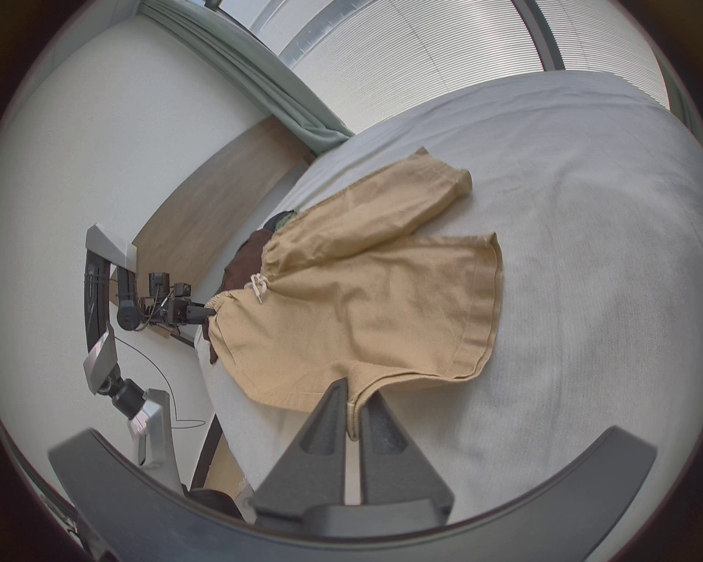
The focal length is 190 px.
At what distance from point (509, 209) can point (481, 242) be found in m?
0.060

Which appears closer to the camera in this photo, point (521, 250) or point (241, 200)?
point (521, 250)

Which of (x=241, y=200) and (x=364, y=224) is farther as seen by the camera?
(x=241, y=200)

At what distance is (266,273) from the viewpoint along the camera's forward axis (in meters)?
0.410

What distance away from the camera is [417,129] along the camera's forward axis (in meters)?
0.461

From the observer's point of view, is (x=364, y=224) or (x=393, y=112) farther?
(x=393, y=112)

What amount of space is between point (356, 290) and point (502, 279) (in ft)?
0.519

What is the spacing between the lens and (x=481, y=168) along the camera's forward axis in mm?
218

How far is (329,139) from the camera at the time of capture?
1047 mm

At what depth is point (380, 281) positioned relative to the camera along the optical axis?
0.224 meters

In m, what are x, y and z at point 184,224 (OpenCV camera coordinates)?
(-0.813, -0.281, 0.723)

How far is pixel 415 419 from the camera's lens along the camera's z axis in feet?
0.401

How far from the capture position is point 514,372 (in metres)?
0.098

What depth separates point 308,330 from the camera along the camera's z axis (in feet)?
0.811

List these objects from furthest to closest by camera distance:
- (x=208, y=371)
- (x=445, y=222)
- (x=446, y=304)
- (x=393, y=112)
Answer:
(x=393, y=112) > (x=208, y=371) > (x=445, y=222) > (x=446, y=304)

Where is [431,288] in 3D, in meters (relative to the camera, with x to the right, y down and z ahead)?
(0.080, 0.007, 0.178)

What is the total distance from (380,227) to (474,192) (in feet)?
0.438

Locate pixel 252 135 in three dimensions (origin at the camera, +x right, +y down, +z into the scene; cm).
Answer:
(-61.8, -93.3, 93.5)

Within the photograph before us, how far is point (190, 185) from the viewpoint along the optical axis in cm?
72.9

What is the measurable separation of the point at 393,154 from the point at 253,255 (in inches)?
19.20

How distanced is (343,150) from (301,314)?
99.7cm

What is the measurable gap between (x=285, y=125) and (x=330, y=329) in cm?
140.4

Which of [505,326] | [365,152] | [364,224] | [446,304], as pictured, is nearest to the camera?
[505,326]
